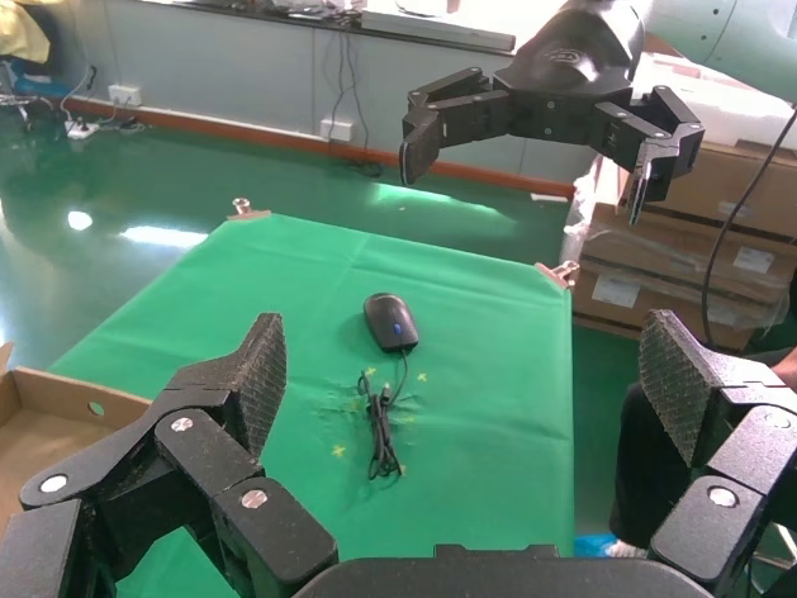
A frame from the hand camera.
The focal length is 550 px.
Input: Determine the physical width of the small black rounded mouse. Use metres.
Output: 0.058
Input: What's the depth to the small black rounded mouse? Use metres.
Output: 0.716
